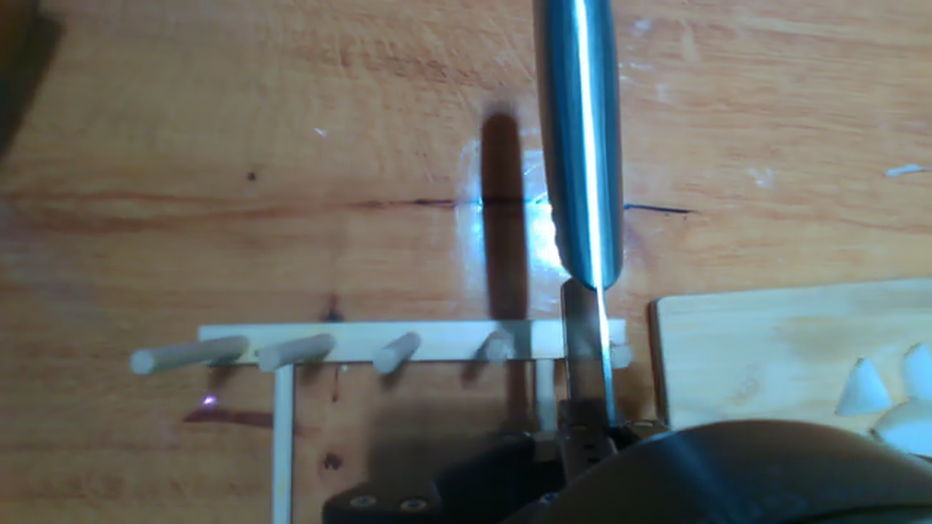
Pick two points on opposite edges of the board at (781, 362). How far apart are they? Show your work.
True span ~ 12.1 cm
Opposite edges: (658, 371), (903, 354)
Span in pixels = sqrt((903 - 658)**2 + (371 - 354)**2) = 246 px
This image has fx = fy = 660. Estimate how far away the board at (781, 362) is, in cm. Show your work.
Depth = focal length * true span / span in pixels = 660 * 12.1 / 246 = 32.5 cm
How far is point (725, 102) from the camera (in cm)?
35.4
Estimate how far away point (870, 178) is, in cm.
35.0
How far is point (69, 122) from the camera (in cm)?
35.6
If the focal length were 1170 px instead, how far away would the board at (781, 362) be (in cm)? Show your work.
Depth = focal length * true span / span in pixels = 1170 * 12.1 / 246 = 57.5 cm
